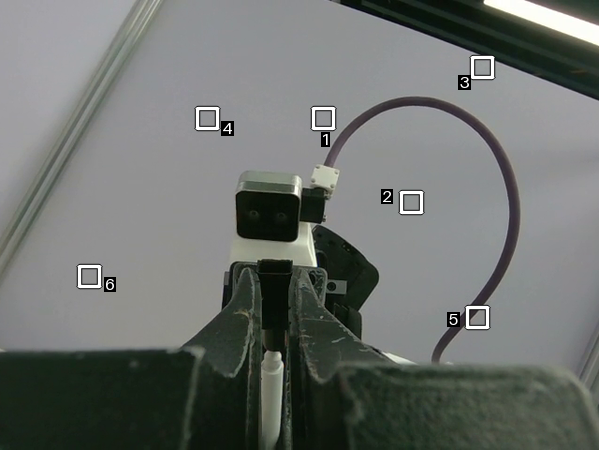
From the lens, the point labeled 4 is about 78.9 cm away.
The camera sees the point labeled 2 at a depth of 74.0 cm.
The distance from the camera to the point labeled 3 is 76.1 cm.
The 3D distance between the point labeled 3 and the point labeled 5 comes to 45.3 cm.
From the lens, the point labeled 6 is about 76.3 cm away.
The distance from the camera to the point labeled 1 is 77.2 cm.
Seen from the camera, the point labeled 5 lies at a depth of 70.6 cm.
